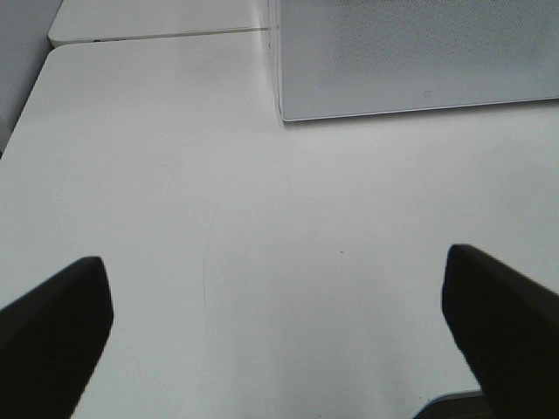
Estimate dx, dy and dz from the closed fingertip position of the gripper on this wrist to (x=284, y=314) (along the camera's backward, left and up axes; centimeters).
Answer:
(-27.0, -0.6, -8.1)

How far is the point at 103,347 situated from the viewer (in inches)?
4.64

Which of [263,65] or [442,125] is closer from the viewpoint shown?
[442,125]

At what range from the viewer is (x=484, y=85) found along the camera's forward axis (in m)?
0.53

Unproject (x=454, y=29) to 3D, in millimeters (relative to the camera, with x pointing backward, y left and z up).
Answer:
(-473, -192, 175)

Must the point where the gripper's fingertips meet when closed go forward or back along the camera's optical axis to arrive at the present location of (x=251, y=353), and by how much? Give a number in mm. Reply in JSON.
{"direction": "forward", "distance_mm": 248}

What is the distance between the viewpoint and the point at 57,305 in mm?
94

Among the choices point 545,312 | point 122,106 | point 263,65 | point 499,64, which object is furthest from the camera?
point 263,65

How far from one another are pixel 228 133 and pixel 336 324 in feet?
0.94

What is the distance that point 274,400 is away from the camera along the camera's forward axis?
344 mm

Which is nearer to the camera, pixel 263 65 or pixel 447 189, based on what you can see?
pixel 447 189

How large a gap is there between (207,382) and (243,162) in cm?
25.5

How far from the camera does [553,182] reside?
1.576 feet

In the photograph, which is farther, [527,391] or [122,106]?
[122,106]

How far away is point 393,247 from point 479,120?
0.775 ft

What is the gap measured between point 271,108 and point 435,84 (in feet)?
0.69

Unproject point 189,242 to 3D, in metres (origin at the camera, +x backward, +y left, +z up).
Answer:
(-0.448, 0.092, -0.054)

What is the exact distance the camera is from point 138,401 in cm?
34.8

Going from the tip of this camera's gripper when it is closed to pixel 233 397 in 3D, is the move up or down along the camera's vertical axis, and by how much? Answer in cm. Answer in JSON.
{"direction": "down", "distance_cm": 13.4}

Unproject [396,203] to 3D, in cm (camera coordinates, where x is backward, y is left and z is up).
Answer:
(-47.1, -13.0, -1.5)

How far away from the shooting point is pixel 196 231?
1.499 ft

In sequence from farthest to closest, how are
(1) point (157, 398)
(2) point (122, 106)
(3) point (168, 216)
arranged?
(2) point (122, 106) > (3) point (168, 216) > (1) point (157, 398)

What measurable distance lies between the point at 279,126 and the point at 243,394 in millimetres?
331

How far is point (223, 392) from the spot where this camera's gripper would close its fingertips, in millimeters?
267

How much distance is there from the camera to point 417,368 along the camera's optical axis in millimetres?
356

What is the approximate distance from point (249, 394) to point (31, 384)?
0.29 metres

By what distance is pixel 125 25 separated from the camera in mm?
754
